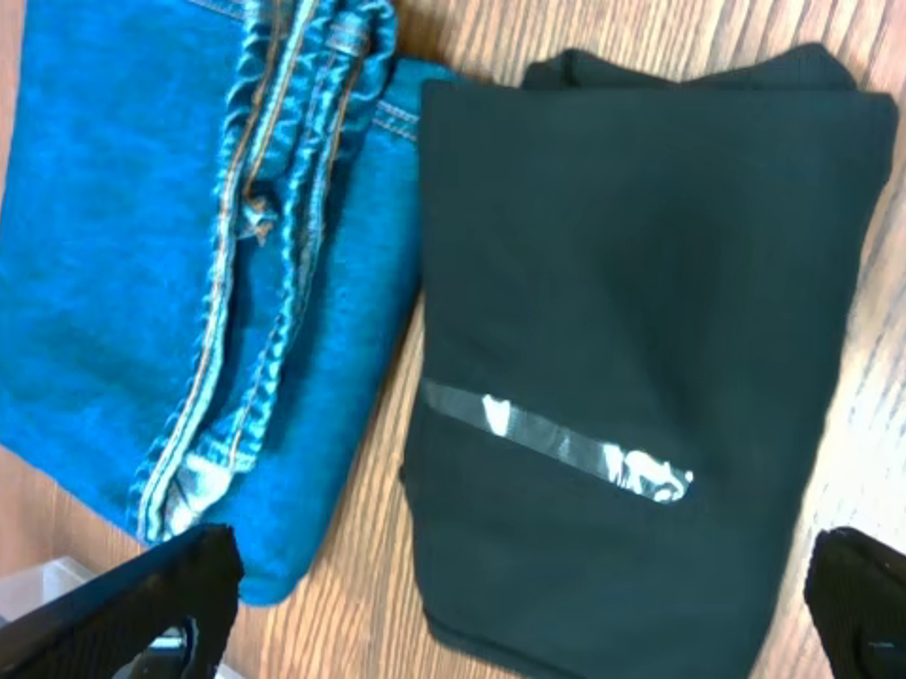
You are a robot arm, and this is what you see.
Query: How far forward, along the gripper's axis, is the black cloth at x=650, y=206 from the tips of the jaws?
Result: 122 mm
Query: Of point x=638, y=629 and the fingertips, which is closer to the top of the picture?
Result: the fingertips
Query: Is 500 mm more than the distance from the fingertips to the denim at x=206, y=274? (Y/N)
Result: Y
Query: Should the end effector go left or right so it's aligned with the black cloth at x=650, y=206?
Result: right
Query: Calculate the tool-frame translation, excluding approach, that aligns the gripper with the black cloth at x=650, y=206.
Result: right: 40 mm, up: 28 mm
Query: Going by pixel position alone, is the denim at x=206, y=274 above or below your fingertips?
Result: above
